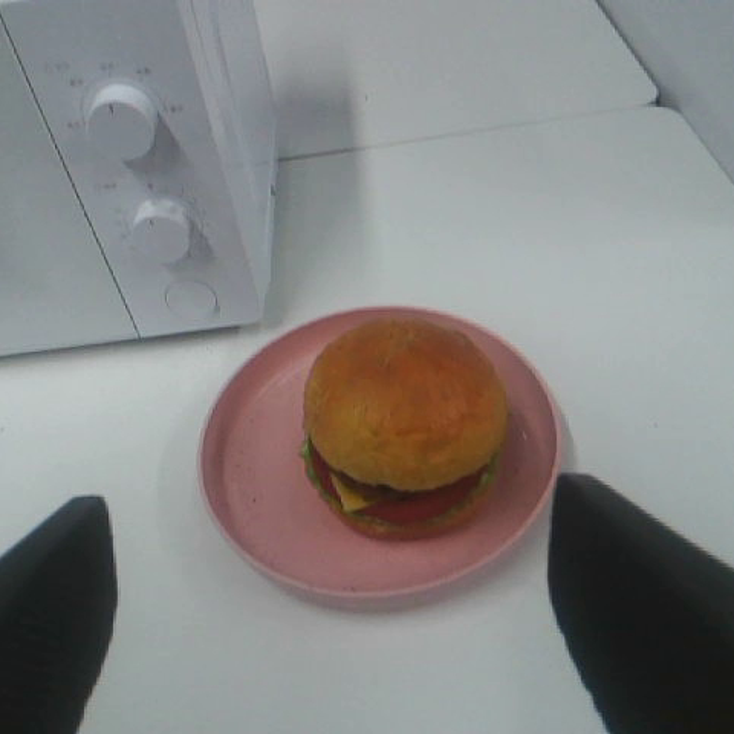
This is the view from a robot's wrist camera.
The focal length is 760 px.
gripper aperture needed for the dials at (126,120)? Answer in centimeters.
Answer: ~3.8 cm
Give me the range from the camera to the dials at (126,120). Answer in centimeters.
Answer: ~41.5 cm
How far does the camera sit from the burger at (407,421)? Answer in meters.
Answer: ~0.357 m
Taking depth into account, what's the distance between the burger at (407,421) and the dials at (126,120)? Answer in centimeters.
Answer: ~22.1 cm
